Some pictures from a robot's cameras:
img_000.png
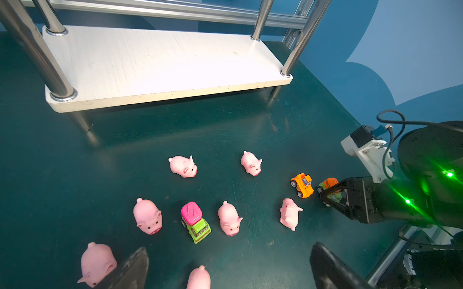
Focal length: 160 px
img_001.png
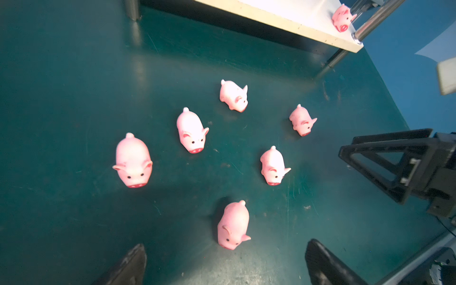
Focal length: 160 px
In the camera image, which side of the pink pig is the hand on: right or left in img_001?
right

